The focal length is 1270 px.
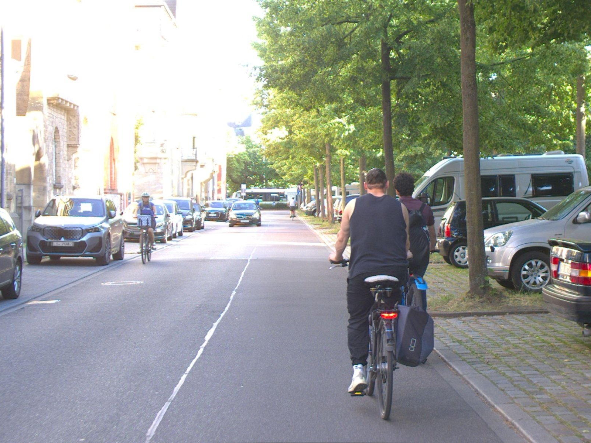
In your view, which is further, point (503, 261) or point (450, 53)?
point (450, 53)

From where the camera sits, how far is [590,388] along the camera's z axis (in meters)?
10.2

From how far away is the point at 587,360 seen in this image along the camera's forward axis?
466 inches

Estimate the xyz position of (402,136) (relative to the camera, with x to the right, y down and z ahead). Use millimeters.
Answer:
(2462, -1957, 29204)

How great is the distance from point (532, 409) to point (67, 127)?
37.5 m

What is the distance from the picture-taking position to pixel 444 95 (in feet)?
94.4

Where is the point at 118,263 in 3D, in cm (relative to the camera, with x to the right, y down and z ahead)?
(-407, 97, 2917)

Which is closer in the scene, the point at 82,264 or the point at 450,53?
the point at 450,53

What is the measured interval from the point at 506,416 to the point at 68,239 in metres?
20.4

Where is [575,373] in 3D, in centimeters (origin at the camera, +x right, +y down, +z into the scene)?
(248, 133, 1118)

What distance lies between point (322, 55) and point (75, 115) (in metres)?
19.9

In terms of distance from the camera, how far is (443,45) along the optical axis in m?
26.9

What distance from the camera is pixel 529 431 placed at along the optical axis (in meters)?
8.47

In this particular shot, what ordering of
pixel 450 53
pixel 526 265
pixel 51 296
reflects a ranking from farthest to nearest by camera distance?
pixel 450 53 → pixel 51 296 → pixel 526 265

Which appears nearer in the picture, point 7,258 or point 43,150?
point 7,258

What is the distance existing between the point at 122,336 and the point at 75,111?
33095mm

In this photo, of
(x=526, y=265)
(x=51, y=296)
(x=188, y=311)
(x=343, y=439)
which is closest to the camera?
(x=343, y=439)

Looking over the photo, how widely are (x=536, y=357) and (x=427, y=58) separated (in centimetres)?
1732

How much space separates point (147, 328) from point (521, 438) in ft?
25.0

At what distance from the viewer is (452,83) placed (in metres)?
28.8

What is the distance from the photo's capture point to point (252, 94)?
66219mm

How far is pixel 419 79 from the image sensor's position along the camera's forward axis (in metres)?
29.2

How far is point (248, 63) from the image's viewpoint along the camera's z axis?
28089 mm
